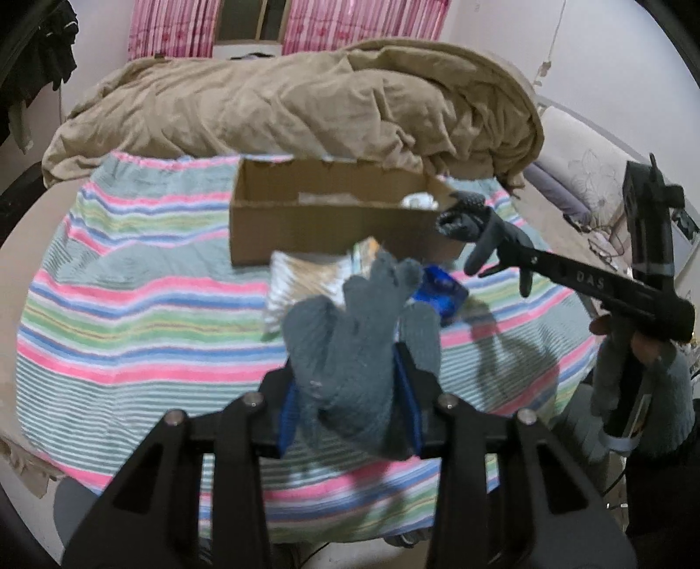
Question: How far away from the viewer does the striped cloth located at [131, 306] sit? It may not be in the frame, in which case answer "can't see it".
Answer: 18.7 centimeters.

Question: When you look at this picture and think about how far things are from the camera, which would you say is nearer, the spot at [279, 88] or the spot at [404, 398]?
Answer: The spot at [404, 398].

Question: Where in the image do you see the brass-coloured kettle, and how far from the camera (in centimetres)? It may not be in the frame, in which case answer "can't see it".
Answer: can't see it

Question: Relative to the camera, is the spot at [529, 158] farther off than the spot at [551, 260]?
Answer: Yes.

